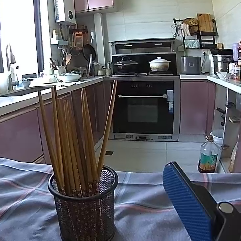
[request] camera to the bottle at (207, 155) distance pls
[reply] Approximately 64.9 in.
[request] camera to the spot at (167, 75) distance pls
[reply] Approximately 88.9 in.
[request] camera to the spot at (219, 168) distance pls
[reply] Approximately 64.9 in.
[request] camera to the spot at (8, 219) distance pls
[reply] Approximately 10.7 in.
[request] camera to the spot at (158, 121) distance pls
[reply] Approximately 96.2 in.
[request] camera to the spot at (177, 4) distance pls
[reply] Approximately 97.4 in.
